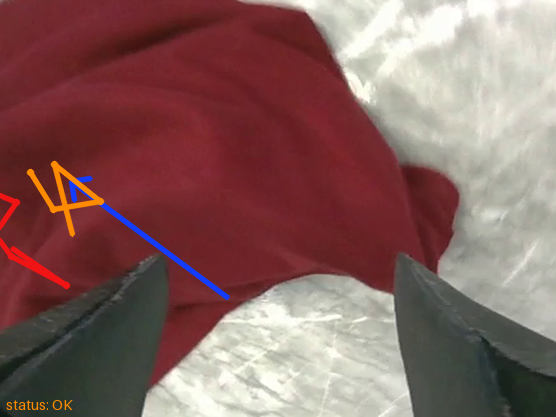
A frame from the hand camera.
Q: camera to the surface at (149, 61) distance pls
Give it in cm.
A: ~28.8 cm.
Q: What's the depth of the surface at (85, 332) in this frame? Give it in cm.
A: ~9.2 cm.
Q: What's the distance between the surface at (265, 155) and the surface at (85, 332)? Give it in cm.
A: ~16.4 cm.
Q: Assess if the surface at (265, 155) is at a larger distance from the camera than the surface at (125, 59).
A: No.
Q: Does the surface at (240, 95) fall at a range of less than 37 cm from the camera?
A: Yes.
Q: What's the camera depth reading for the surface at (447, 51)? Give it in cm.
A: ~26.2 cm.
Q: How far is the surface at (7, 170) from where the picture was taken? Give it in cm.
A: ~32.5 cm.
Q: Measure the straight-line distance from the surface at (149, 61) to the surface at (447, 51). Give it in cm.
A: ~16.4 cm.
